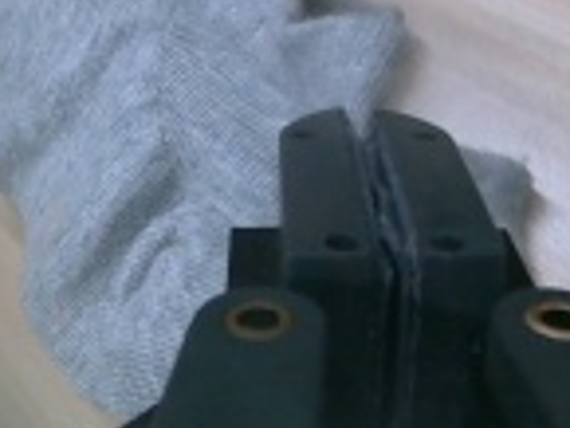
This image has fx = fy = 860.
From the lens, the surface at (379, 265) is about 7.7 centimetres away.
The surface at (422, 418) has a depth from the camera of 7.9 centimetres.
Depth-wise, of the surface at (37, 9) and the surface at (328, 206), the nearer is the surface at (328, 206).
